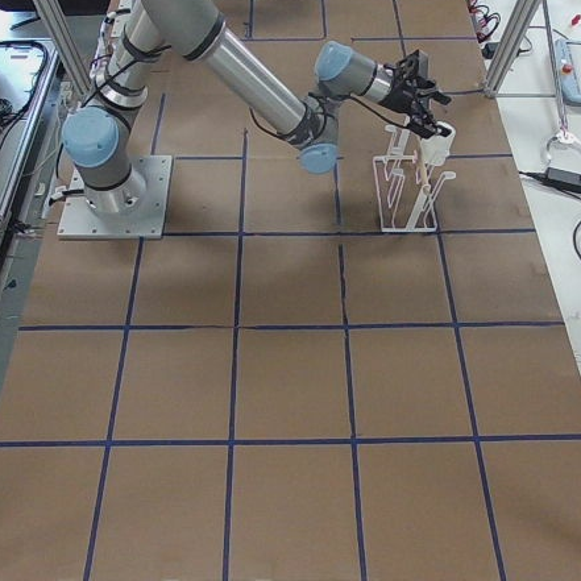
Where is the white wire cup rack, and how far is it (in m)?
(405, 204), 1.207 m
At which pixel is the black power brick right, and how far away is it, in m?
(568, 179), 1.331 m
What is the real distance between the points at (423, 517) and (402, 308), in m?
0.409
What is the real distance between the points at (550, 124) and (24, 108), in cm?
222.0
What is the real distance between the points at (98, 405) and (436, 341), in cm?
71.4
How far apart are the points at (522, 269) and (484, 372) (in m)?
0.277
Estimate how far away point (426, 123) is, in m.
1.014
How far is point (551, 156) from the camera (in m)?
1.388
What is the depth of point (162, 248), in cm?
116.5
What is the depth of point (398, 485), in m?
0.906
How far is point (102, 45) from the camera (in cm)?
149.5
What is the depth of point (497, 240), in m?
1.163
